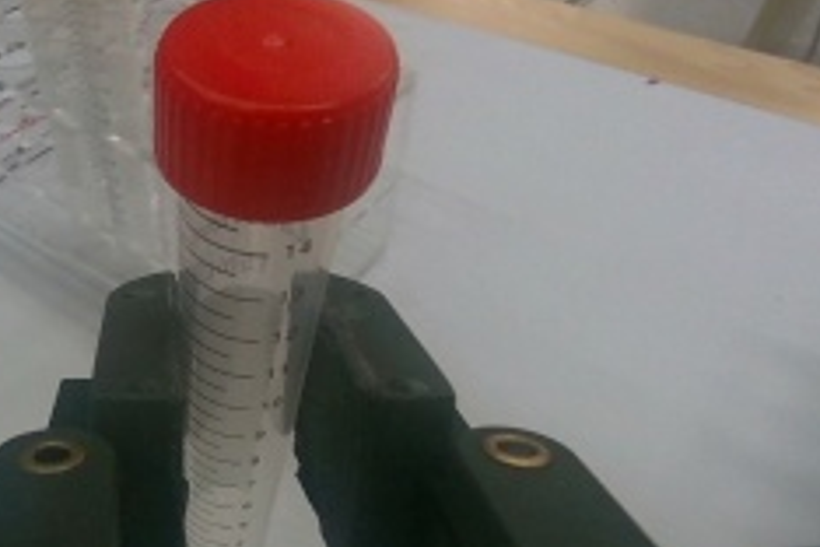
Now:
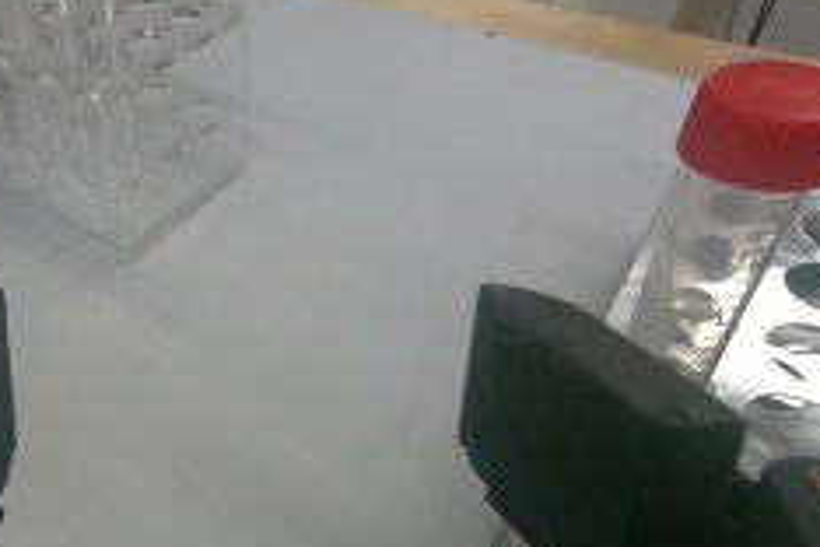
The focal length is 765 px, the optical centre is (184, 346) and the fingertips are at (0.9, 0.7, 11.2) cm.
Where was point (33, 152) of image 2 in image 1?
[135, 233]
